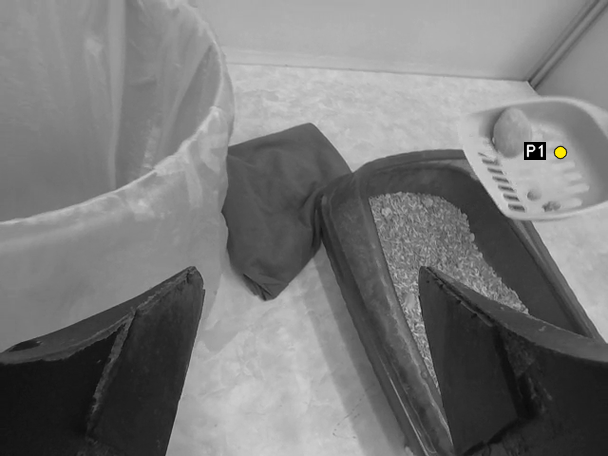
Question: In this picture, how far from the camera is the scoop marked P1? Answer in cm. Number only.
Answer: 29.3

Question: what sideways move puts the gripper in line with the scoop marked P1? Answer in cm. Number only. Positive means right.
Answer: 19.9

